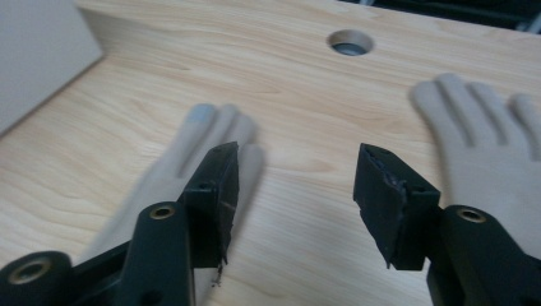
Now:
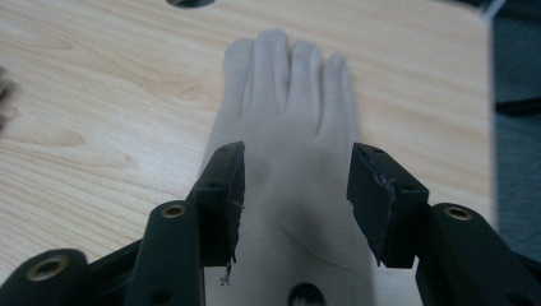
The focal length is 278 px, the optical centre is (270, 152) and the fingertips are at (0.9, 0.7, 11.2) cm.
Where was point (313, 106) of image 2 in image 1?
[521, 138]
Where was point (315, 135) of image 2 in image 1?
[534, 161]
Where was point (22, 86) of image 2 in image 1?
[259, 124]
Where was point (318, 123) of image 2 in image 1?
[531, 151]
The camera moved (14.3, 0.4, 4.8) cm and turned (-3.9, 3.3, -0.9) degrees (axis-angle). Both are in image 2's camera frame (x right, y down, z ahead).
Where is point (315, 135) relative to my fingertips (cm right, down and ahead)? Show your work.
Match in image 1: (534, 161)
Lens distortion: small
Without the rotation = (534, 161) rotated by (3.9, -3.3, 0.9) degrees = (505, 146)
Disparity in x = 505 - 315 = 190 px
Pixels from centre = 505 - 270 = 235 px
Depth = (focal length * move right - pixels from centre * move ahead) / disparity = (278 * 14.3 - 235 * 4.8) / 190 = (3975.4 - 1128) / 190 = 2847.4 / 190 = 15.0 cm
Right of the camera = (x - centre x) * depth / focal length = (315 - 270) * 15.0 / 278 = 2.4 cm
Down from the camera = (y - centre y) * depth / focal length = (135 - 152) * 15.0 / 278 = -0.9 cm
From the fingertips = (right, down, depth) - fingertips = (2.4, -0.9, 15.0) - (0.9, 0.7, 11.2) = (1.5, -1.6, 3.8) cm
Between the fingers? no
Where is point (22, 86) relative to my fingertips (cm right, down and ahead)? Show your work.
Match in image 1: (259, 124)
Lens distortion: small
Without the rotation = (259, 124) rotated by (3.9, -3.3, 0.9) degrees = (243, 104)
Disparity in x = 243 - 22 = 221 px
Pixels from centre = 243 - 270 = -27 px
Depth = (focal length * move right - pixels from centre * move ahead) / disparity = (278 * 14.3 - (-27) * 4.8) / 221 = (3975.4 - (-129.6)) / 221 = 4105 / 221 = 18.6 cm
Right of the camera = (x - centre x) * depth / focal length = (22 - 270) * 18.6 / 278 = -16.6 cm
Down from the camera = (y - centre y) * depth / focal length = (86 - 152) * 18.6 / 278 = -4.4 cm
From the fingertips = (right, down, depth) - fingertips = (-16.6, -4.4, 18.6) - (0.9, 0.7, 11.2) = (-17.5, -5.1, 7.4) cm
Between the fingers? no
